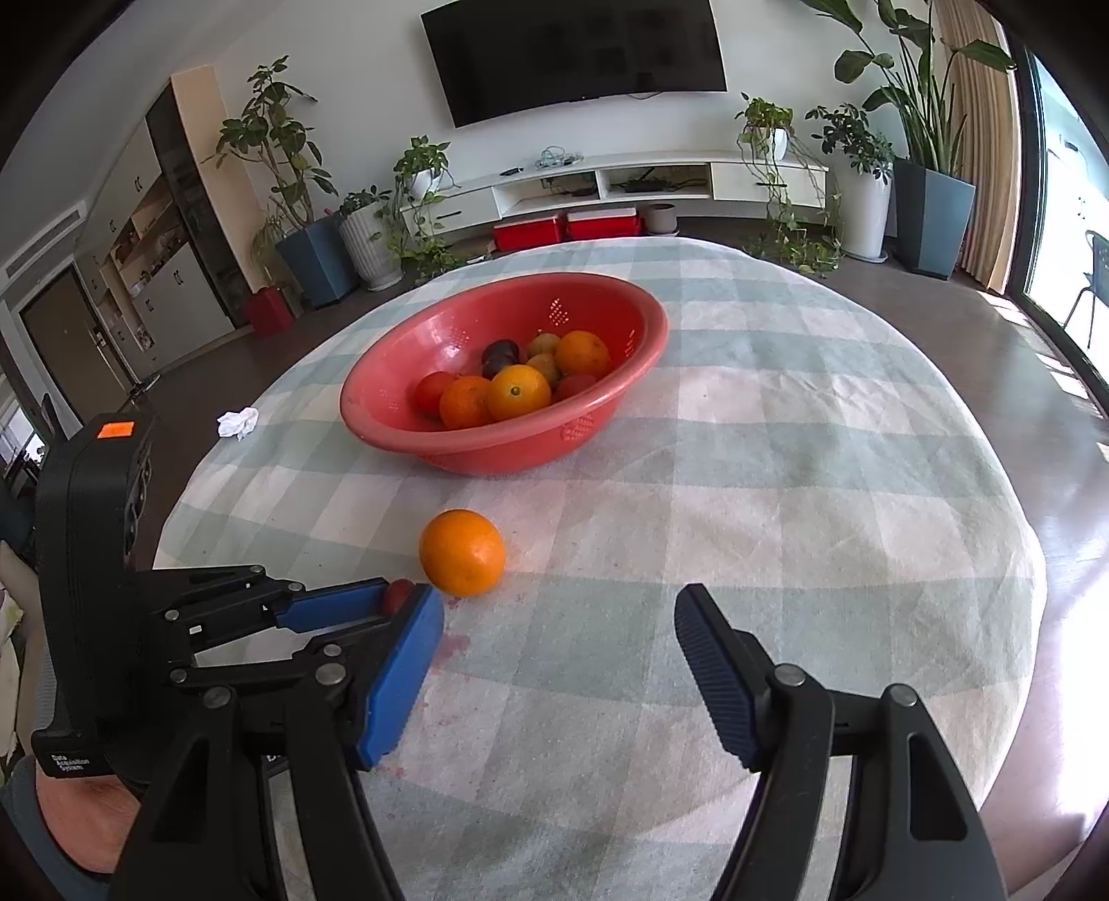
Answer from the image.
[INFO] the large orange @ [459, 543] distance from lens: 6.8 inches
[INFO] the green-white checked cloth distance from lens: 7.8 inches
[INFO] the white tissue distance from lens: 13.4 inches
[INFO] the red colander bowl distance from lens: 11.9 inches
